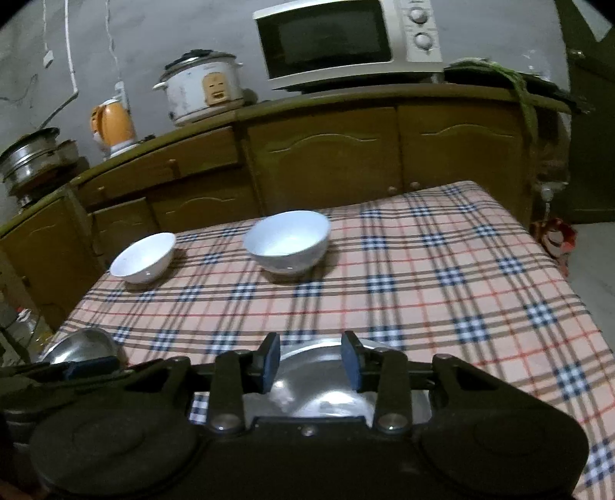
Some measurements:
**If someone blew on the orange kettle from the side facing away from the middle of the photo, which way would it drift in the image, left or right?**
Right

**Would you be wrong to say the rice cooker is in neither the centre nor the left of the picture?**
Yes

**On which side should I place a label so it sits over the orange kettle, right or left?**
Left

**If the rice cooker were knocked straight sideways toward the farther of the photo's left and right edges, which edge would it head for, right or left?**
Right

